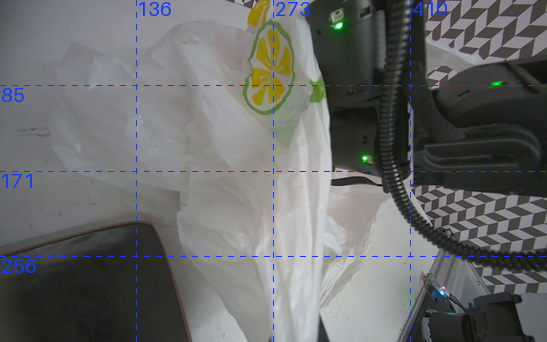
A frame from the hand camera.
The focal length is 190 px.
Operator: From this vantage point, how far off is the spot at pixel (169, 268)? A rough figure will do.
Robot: 17 cm.
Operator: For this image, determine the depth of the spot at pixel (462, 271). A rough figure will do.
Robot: 49 cm.
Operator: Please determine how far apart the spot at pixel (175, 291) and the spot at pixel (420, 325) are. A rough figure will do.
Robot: 38 cm.
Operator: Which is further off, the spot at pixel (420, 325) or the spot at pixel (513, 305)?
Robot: The spot at pixel (420, 325).
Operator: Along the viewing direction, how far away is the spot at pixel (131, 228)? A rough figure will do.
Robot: 17 cm.
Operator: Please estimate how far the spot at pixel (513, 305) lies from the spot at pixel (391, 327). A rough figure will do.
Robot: 15 cm.
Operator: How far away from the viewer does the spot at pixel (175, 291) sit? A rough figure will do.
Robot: 17 cm.
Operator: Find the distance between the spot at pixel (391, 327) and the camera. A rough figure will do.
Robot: 30 cm.
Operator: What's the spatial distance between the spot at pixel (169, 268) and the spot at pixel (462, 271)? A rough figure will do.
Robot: 64 cm.
